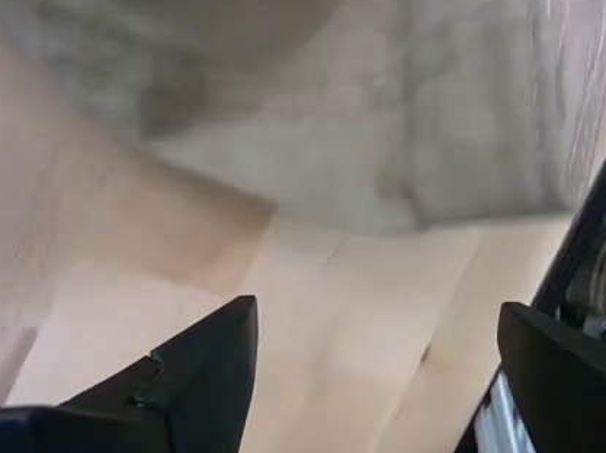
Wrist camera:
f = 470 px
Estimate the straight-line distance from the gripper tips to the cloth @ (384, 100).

7.4cm

